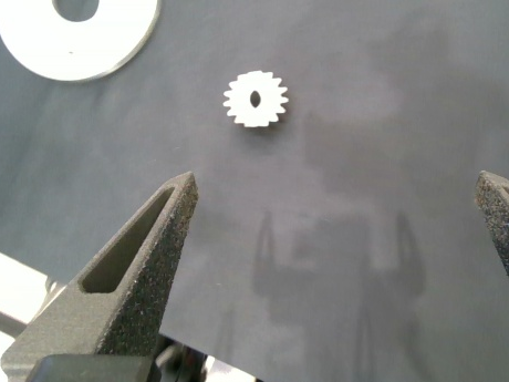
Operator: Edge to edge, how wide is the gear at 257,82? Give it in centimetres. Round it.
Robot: 4cm
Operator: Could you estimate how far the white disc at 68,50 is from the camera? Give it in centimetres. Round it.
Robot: It's about 30cm away.
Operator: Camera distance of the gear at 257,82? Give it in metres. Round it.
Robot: The depth is 0.27m.
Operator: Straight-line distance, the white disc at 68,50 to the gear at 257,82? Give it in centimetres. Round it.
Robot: About 17cm.
